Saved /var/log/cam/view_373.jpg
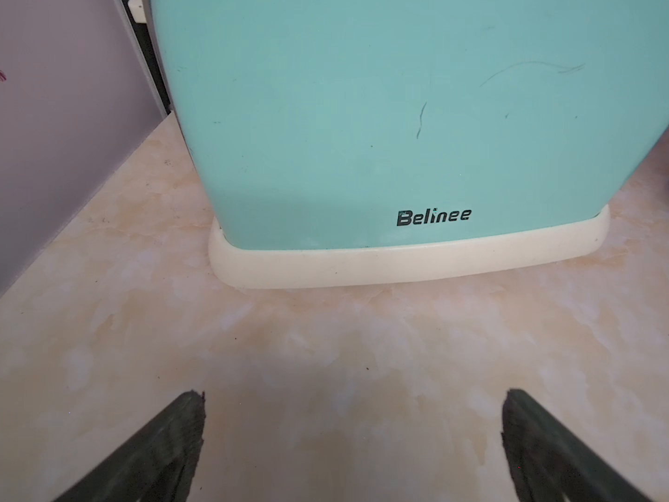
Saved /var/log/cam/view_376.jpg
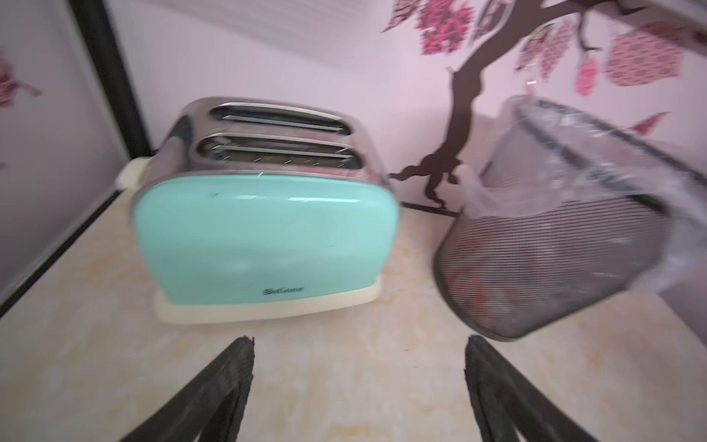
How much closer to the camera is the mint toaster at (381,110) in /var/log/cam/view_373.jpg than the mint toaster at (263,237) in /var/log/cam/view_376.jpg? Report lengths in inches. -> 3.8 in
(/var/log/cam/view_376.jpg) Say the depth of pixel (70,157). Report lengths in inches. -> 14.1 in
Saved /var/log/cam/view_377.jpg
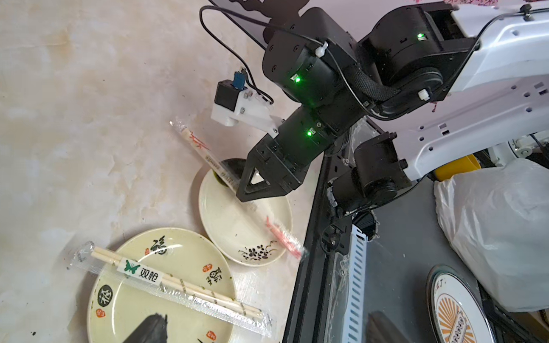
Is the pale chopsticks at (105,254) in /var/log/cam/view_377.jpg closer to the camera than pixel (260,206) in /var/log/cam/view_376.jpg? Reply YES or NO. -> NO
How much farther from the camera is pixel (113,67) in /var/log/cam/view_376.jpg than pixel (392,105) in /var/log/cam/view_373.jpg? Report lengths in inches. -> 9.7 in
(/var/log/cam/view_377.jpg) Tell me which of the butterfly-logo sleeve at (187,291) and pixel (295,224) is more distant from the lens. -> pixel (295,224)
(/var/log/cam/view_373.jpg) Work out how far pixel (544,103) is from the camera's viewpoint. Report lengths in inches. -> 5.1 in
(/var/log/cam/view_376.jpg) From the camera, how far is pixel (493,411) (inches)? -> 3.2 in
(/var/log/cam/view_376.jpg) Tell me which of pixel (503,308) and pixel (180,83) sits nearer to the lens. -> pixel (503,308)
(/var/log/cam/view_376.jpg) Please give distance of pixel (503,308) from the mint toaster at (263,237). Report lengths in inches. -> 12.8 in
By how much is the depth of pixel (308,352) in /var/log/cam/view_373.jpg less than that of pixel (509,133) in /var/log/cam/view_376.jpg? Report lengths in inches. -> 3.4 in
